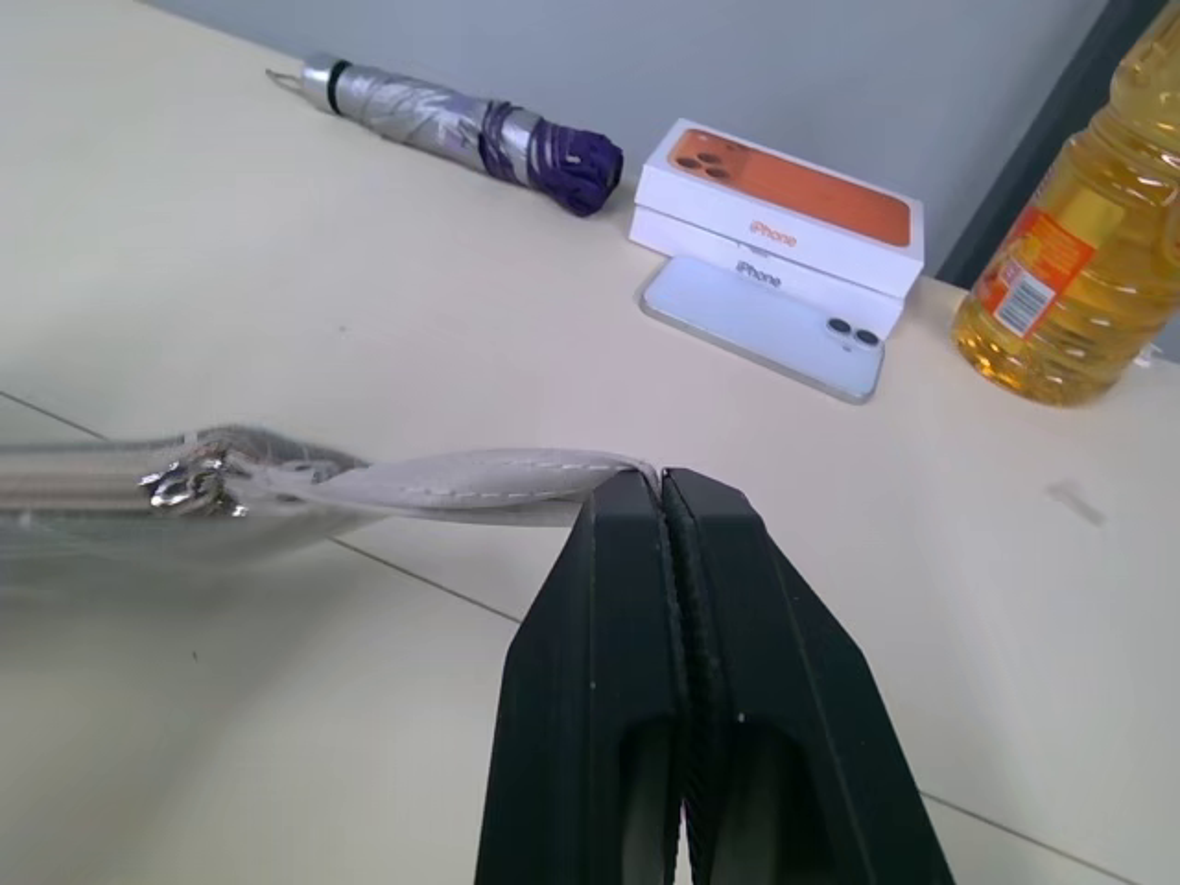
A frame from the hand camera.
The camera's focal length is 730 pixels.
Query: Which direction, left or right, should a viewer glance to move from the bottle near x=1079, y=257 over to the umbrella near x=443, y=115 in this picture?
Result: left
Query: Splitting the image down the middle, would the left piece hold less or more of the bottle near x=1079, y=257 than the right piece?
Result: less
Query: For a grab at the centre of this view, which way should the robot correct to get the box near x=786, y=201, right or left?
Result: right
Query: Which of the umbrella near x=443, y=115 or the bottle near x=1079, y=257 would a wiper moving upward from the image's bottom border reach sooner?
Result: the bottle
